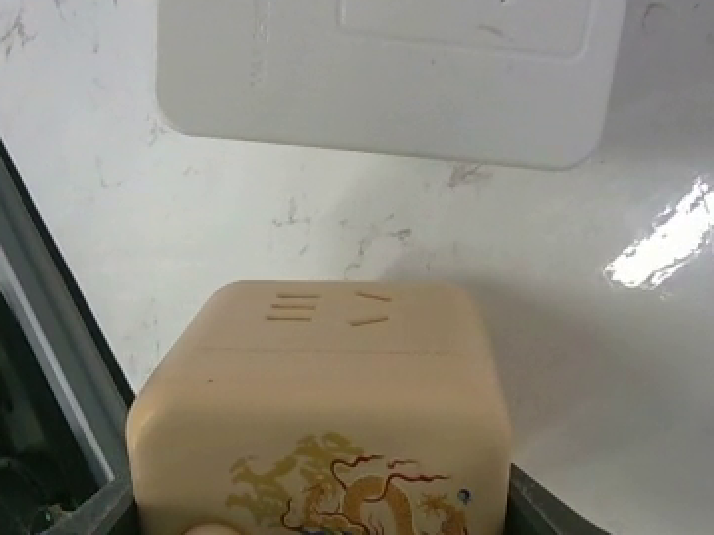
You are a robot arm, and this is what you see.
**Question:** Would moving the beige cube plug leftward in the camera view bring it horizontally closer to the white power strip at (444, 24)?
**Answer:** No.

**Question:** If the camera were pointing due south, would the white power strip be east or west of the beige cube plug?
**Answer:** West.

